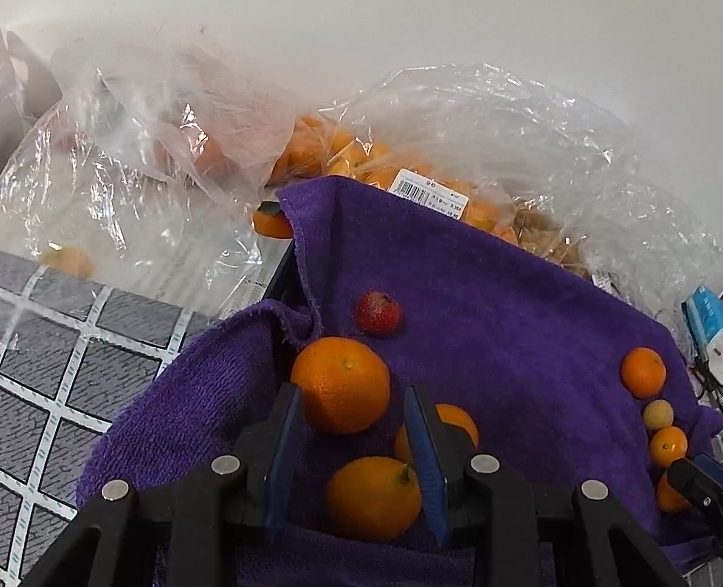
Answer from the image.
- Which of the purple towel at (512, 303) or the orange at (373, 498) is the shorter distance from the camera? Tell me briefly.
- The orange, by the look of it.
- Which of pixel (388, 290) or pixel (457, 2) is the shorter distance from the camera? Tell me briefly.
- Pixel (388, 290), by the look of it.
- Which of pixel (466, 520) or pixel (466, 108) is the shorter distance from the camera? Tell me briefly.
- Pixel (466, 520), by the look of it.
- Which of pixel (432, 314) or the small red fruit at (378, 312) is the shorter distance from the camera? Reply in plain English.
- The small red fruit at (378, 312), by the look of it.
- Which of pixel (579, 490) or pixel (661, 223) is the shorter distance from the camera? Tell me briefly.
- Pixel (579, 490), by the look of it.
